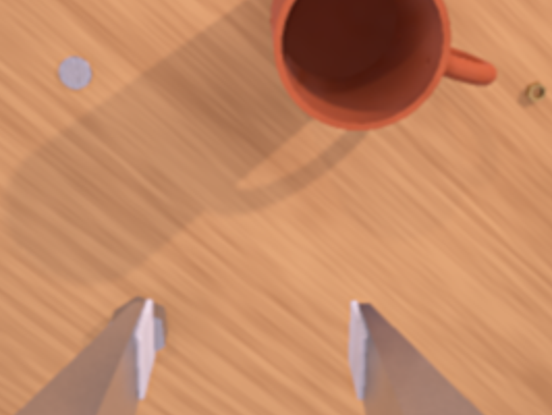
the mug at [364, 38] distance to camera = 0.394 m
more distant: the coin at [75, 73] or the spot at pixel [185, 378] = the spot at pixel [185, 378]
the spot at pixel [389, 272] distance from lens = 0.449 m
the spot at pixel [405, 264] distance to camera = 0.447 m
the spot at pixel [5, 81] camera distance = 0.402 m
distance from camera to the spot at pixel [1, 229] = 0.433 m
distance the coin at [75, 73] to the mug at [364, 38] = 0.163 m
